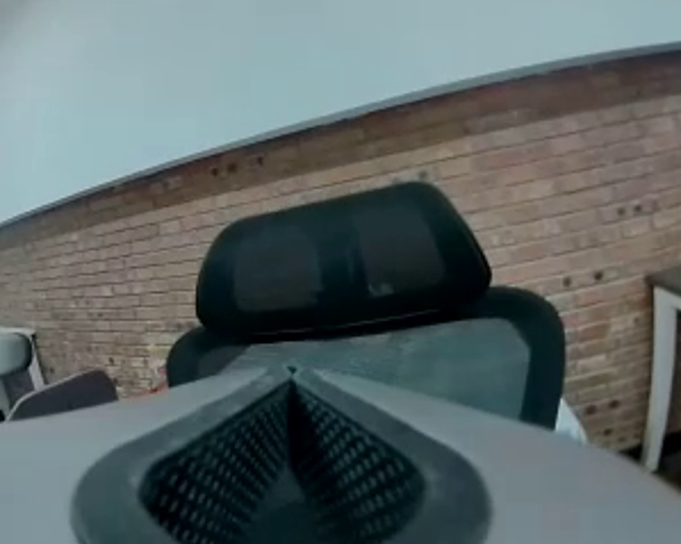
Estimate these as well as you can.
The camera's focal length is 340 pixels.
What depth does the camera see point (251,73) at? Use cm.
About 91.4 cm.
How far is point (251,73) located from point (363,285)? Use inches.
About 33.5 in.
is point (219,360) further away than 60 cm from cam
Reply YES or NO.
NO.
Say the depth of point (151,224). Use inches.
About 48.8 in.
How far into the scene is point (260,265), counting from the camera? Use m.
About 0.425 m.
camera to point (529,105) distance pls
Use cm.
About 88.9 cm.
